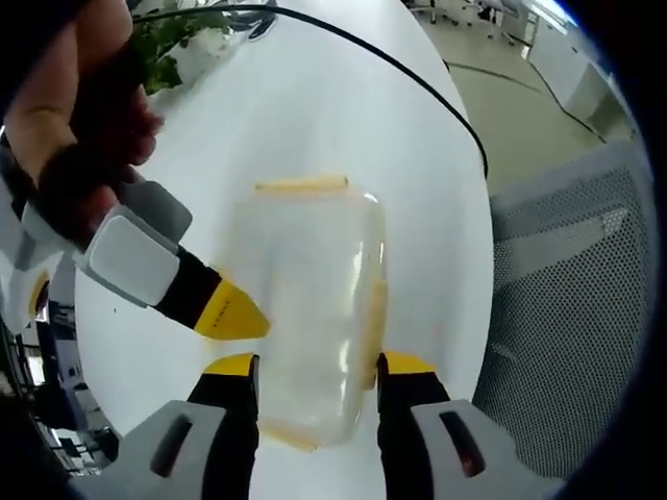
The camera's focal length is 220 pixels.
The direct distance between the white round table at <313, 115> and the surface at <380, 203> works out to 14.5 centimetres.
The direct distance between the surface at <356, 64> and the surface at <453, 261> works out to 30.4 centimetres.
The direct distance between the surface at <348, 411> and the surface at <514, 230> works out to 23.4 centimetres.
